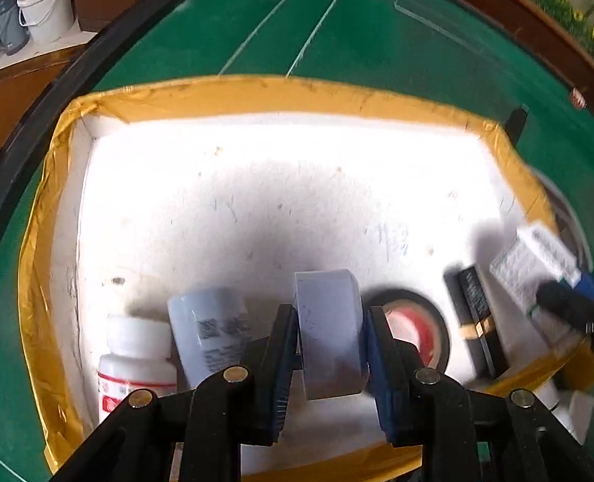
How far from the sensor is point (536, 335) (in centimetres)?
18.5

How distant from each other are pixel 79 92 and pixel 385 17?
0.305 m

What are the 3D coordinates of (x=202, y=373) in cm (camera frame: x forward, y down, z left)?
(10.9, 5.0, 3.6)

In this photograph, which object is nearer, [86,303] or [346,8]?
[86,303]

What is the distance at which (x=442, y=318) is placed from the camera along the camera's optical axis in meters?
0.157

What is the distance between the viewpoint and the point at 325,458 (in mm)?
135

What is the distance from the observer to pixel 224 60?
0.668ft

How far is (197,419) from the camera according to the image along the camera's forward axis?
0.209 ft

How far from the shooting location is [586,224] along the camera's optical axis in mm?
251

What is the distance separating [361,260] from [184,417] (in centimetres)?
12.6

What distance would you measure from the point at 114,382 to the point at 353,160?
0.575 feet

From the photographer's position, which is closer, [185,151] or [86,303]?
[86,303]

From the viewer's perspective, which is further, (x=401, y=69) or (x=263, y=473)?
(x=401, y=69)

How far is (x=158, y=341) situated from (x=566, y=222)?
35.7cm

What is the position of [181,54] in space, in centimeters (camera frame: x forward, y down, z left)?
(19.8, -13.8, 9.1)

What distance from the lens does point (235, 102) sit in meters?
0.159

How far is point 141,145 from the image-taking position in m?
0.162
